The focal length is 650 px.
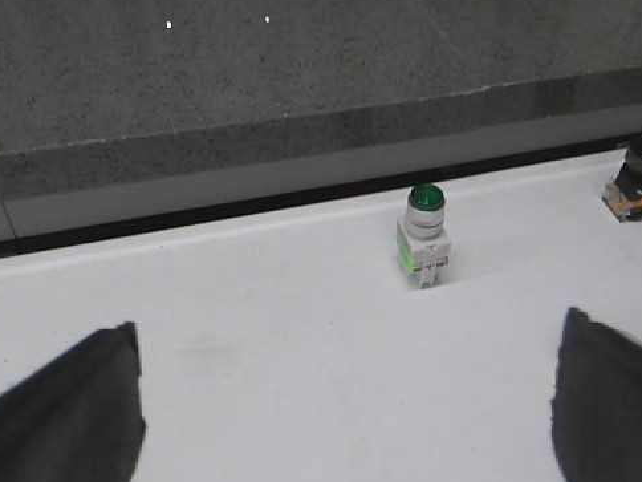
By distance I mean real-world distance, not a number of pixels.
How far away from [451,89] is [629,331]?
22.2 centimetres

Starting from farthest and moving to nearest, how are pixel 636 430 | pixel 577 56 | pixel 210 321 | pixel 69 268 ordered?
pixel 577 56 > pixel 69 268 > pixel 210 321 > pixel 636 430

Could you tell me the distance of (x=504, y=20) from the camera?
592 mm

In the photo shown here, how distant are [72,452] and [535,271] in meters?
0.46

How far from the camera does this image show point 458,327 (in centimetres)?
46.5

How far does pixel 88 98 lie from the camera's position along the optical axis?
490mm

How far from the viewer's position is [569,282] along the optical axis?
1.623 feet

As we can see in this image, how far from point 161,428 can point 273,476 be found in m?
0.08

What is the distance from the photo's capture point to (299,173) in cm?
53.9

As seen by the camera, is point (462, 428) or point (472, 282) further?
point (472, 282)

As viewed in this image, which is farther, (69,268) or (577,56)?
(577,56)

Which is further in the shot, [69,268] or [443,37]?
[443,37]

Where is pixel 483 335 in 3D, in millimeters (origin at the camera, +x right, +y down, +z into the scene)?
(115, 67, 460)

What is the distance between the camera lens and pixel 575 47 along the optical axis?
21.86 inches

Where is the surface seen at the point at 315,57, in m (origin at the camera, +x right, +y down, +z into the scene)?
(-0.005, -0.153, 0.540)

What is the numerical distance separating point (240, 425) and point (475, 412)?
0.487 ft

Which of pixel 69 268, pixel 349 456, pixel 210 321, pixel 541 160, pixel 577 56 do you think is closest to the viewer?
pixel 349 456

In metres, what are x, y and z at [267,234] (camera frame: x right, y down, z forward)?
(-0.043, -0.005, 0.528)

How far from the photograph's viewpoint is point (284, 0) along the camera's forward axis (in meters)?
0.62

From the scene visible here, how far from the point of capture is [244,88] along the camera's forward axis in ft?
1.65

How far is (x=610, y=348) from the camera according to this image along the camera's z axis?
9.1cm

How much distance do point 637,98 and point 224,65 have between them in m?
0.36

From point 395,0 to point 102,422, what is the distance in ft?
1.95
